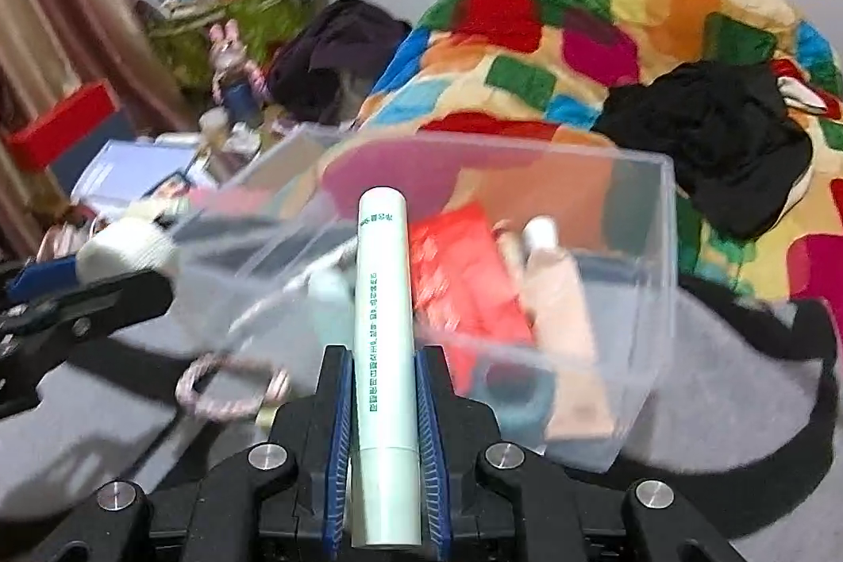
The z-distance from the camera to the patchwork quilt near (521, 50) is 71.3 centimeters.
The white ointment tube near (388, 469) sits 9.4 centimeters from the camera.
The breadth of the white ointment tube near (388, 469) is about 1.4 centimeters.
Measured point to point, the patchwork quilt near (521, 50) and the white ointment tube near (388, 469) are 74.6 centimeters apart.
